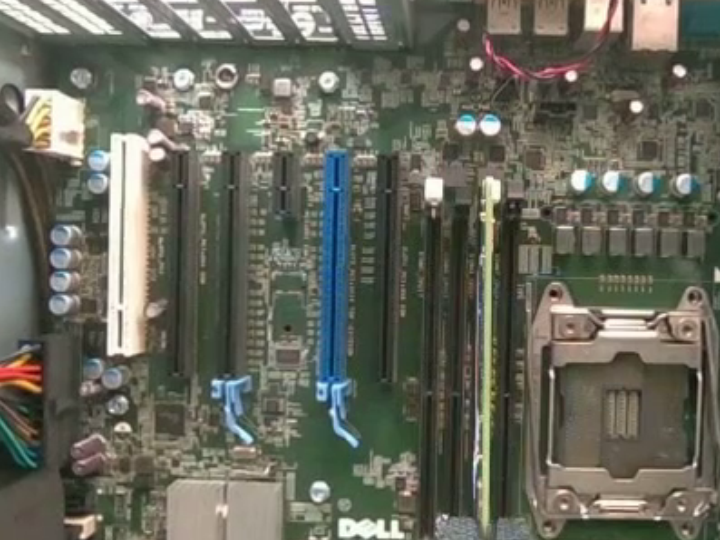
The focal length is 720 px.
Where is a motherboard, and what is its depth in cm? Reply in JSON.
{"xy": [443, 289], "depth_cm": 28.5}
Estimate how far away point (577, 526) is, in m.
0.289
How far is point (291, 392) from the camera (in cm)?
28.8
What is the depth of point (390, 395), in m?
0.288
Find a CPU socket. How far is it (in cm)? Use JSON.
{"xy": [617, 433], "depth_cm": 28.5}
